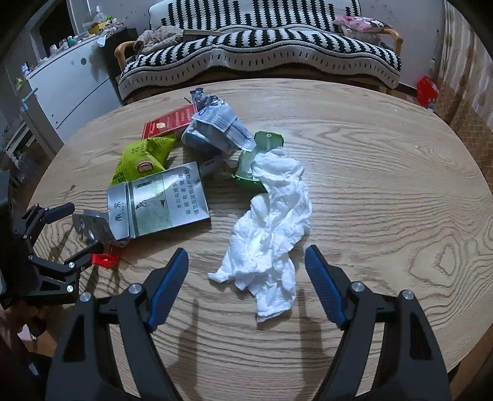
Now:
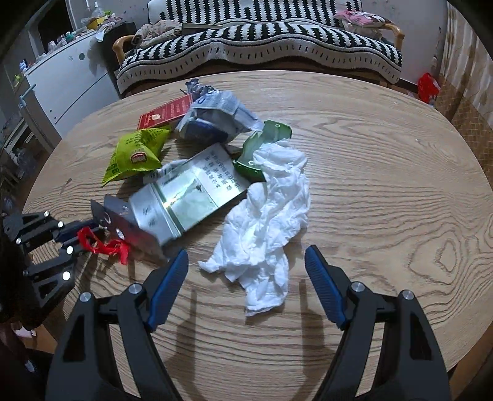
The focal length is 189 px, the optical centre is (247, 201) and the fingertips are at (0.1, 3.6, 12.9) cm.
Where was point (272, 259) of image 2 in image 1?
[279, 265]
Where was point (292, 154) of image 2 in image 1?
[289, 163]
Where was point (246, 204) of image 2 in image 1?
[250, 215]
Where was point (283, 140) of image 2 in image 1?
[277, 148]
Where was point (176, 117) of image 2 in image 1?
[181, 126]
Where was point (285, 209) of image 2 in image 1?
[288, 216]
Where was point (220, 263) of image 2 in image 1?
[229, 273]
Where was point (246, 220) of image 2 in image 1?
[251, 230]
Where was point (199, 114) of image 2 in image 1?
[198, 126]
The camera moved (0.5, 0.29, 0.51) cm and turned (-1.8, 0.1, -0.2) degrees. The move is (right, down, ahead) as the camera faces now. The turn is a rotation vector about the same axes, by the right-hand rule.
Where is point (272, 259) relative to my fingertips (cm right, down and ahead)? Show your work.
In image 1: (279, 265)
Lens distortion: small
With the camera's turn undone = (279, 265) rotated by (1.8, -0.1, 0.2) degrees = (278, 259)
Disparity in x = 278 - 272 = 6 px, too small to triangulate
Estimated depth ~ 12.2 cm
Right of the camera ~ 1.7 cm
Down from the camera ~ 3.9 cm
From the fingertips = (right, down, depth) - fingertips = (1.7, 3.9, 12.2) - (0.1, 3.6, 12.9) = (1.6, 0.3, -0.7) cm
Would the fingertips close on that exact spot? yes
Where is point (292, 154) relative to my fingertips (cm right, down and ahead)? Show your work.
In image 1: (289, 163)
Lens distortion: small
With the camera's turn undone = (289, 163) rotated by (1.8, -0.1, 0.2) degrees = (289, 157)
Disparity in x = 289 - 292 = -3 px, too small to triangulate
Estimated depth ~ 15.1 cm
Right of the camera ~ 3.8 cm
Down from the camera ~ -4.0 cm
From the fingertips = (right, down, depth) - fingertips = (3.8, -4.0, 15.1) - (0.1, 3.6, 12.9) = (3.7, -7.6, 2.2) cm
Would the fingertips close on that exact spot? no
